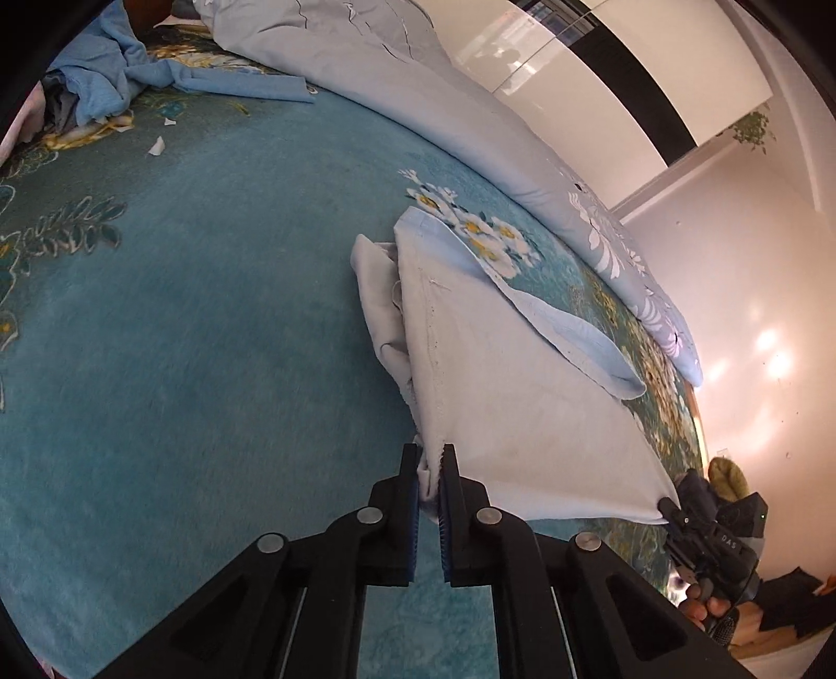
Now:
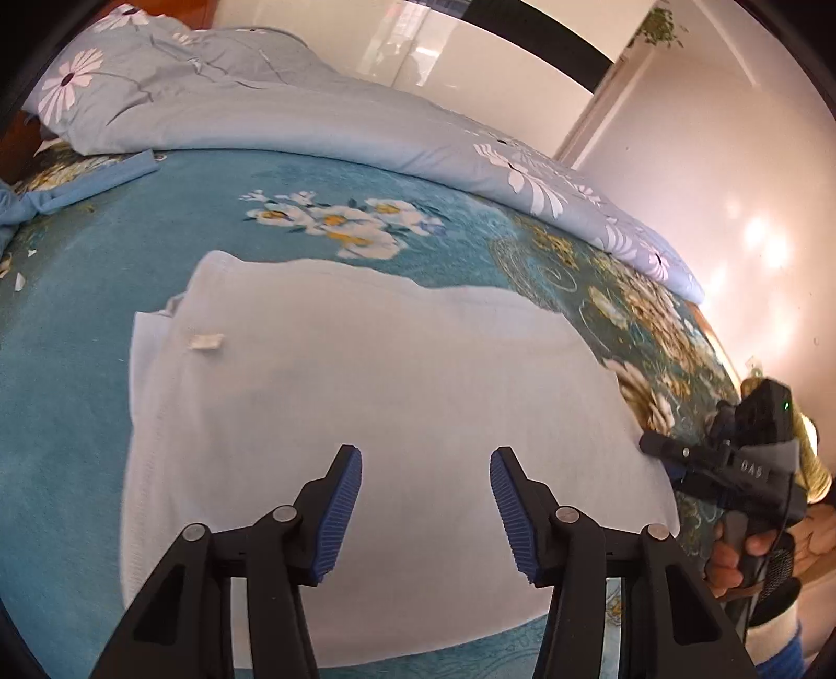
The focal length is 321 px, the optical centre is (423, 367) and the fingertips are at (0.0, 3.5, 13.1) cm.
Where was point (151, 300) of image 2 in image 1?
[339, 236]
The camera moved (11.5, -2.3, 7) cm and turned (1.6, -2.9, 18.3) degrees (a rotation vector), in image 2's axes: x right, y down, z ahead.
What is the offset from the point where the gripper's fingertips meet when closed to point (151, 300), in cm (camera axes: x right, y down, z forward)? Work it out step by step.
In image 1: (339, 236)
Lens distortion: too large to triangulate
Depth ≈ 16.5 cm
Right of the camera ≈ -19.6 cm
Down from the camera ≈ -4.9 cm
From the fingertips = (right, down, depth) − fingertips = (-19.6, -4.9, 16.5) − (0.0, 3.5, 13.1) = (-19.6, -8.4, 3.4) cm
Between the fingers? no
